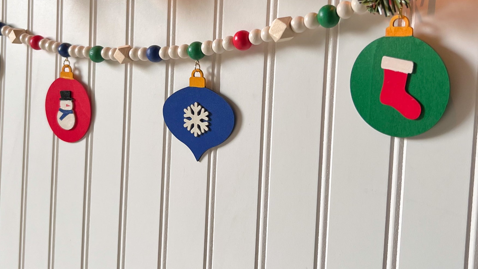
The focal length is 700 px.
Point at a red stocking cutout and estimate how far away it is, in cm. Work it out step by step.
Location: (398, 87)
Opposite edges: (388, 56), (409, 119)
Span in pixels = √((409 − 388)² + (119 − 56)²) = 66 px
Real span ≈ 6.8 cm
Depth = focal length × real span ÷ span in pixels = 700 × 6.8 ÷ 66 = 72.1 cm
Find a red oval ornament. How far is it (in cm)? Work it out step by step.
Location: (70, 108)
Opposite edges: (63, 67), (72, 142)
Span in pixels = √((72 − 63)² + (142 − 67)²) = 76 px
Real span ≈ 10.2 cm
Depth = focal length × real span ÷ span in pixels = 700 × 10.2 ÷ 76 = 93.9 cm
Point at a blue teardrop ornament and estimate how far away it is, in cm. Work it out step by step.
Location: (198, 117)
Opposite edges: (183, 88), (214, 145)
Span in pixels = √((214 − 183)² + (145 − 88)²) = 65 px
Real span ≈ 7.7 cm
Depth = focal length × real span ÷ span in pixels = 700 × 7.7 ÷ 65 = 82.9 cm
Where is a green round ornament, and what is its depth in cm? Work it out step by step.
Location: (399, 83)
Opposite edges: (392, 18), (410, 136)
Span in pixels = √((410 − 392)² + (136 − 18)²) = 119 px
Real span ≈ 12.2 cm
Depth = focal length × real span ÷ span in pixels = 700 × 12.2 ÷ 119 = 71.8 cm
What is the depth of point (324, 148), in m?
0.77
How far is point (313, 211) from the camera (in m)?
0.78
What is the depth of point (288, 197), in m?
0.79
